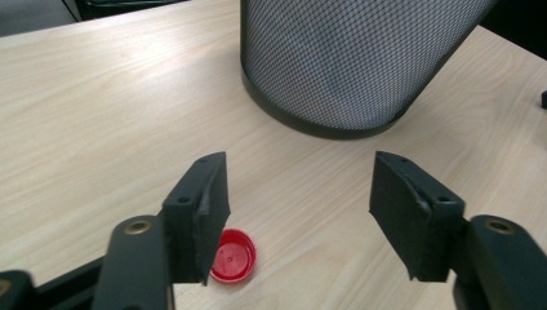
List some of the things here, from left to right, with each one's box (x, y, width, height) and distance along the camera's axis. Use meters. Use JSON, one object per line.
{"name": "red bottle cap", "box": [210, 229, 47, 55], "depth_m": 0.181}
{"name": "black mesh trash bin", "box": [241, 0, 254, 138], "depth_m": 0.207}

